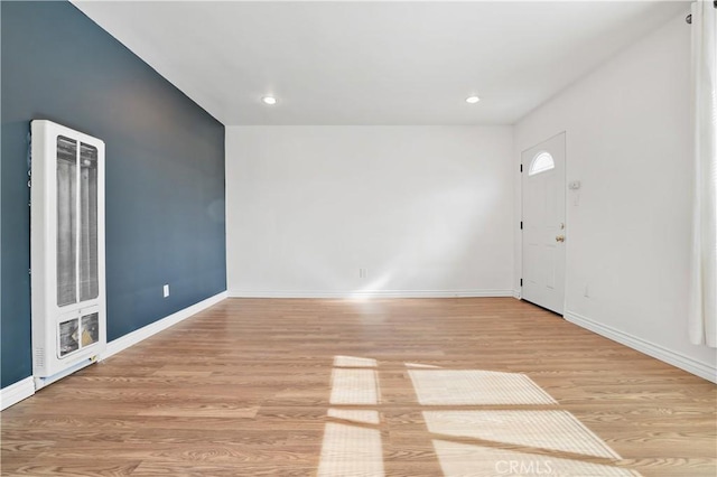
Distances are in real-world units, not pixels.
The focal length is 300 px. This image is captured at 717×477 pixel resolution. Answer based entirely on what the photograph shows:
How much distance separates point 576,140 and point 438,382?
306cm

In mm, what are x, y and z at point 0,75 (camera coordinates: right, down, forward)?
(-2104, -958, 1763)

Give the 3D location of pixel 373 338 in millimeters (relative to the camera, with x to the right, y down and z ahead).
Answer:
(148, 984, 2943)

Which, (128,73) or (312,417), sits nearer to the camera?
(312,417)

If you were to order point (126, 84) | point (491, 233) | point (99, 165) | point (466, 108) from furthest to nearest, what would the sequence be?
point (491, 233) → point (466, 108) → point (126, 84) → point (99, 165)

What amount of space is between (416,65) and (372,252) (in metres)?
2.68

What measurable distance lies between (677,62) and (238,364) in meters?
4.11

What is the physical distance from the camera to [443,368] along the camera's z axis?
226cm

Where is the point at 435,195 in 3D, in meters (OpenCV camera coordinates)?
(1.22, -0.68, 4.76)

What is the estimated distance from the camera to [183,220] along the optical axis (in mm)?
3598

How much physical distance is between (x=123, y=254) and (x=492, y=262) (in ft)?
15.5

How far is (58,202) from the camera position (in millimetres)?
1986

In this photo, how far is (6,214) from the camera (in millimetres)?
1782

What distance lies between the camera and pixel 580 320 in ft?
10.7

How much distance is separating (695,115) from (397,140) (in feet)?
10.8

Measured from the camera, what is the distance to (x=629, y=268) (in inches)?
106

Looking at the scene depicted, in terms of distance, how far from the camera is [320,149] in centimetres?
476

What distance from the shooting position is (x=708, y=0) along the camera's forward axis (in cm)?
197

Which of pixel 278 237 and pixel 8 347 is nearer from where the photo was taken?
pixel 8 347

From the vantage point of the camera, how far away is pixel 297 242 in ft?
15.7

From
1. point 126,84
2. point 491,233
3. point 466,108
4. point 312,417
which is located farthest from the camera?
point 491,233

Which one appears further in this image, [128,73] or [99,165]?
[128,73]

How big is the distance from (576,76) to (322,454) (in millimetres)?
4126
